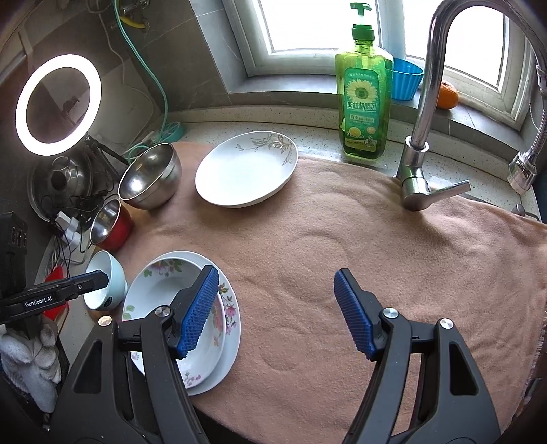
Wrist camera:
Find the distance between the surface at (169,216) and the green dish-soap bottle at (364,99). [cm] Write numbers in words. Thirty-eight centimetres
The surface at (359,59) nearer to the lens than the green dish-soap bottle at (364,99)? Yes
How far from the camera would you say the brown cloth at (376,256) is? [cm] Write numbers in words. Twenty-four centimetres
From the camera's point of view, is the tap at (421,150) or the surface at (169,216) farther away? The surface at (169,216)
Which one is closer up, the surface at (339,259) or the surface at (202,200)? The surface at (339,259)
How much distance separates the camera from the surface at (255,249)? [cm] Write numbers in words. Twenty-eight centimetres
